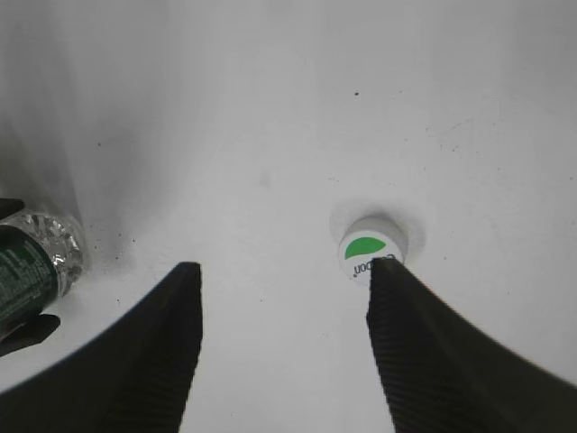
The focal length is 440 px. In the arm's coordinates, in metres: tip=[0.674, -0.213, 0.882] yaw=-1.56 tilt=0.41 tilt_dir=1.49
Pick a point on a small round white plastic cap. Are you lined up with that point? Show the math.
Small round white plastic cap: pixel (373, 238)
Going straight down, the gripper lands at: (364, 182)
Error right in the picture ≈ 0.009 m
Error up in the picture ≈ -0.019 m
Picture right, in the arm's axes = (cos(yaw), sin(yaw)) = (cos(-1.56), sin(-1.56)) = (0.011, -1.000)
Picture up, in the arm's axes = (-sin(yaw), cos(yaw)) = (1.000, 0.011)
Move = error right * picture right + error up * picture up = 0.009 * (0.011, -1.000) + (-0.019) * (1.000, 0.011) = (-0.019, -0.009) m
Target = tip + move = (0.674, -0.213) + (-0.019, -0.009) = (0.655, -0.222) m
Distance to move = sqrt((-0.019)^2 + (-0.009)^2) = 0.021 m
Lined up (within 0.02 m)? 0.021 >= 0.02, so no
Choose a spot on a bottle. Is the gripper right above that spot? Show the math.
Bottle: pixel (41, 243)
Going straight down, the gripper lands at: (364, 182)
Error right in the picture ≈ -0.188 m
Error up in the picture ≈ -0.058 m
Picture right, in the arm's axes = (cos(yaw), sin(yaw)) = (cos(-1.56), sin(-1.56)) = (0.011, -1.000)
Picture up, in the arm's axes = (-sin(yaw), cos(yaw)) = (1.000, 0.011)
Move = error right * picture right + error up * picture up = -0.188 * (0.011, -1.000) + (-0.058) * (1.000, 0.011) = (-0.060, 0.187) m
Target = tip + move = (0.674, -0.213) + (-0.060, 0.187) = (0.614, -0.026) m
Distance to move = sqrt((-0.060)^2 + 0.187^2) = 0.196 m
Lined up (within 0.02 m)? 0.196 >= 0.02, so no
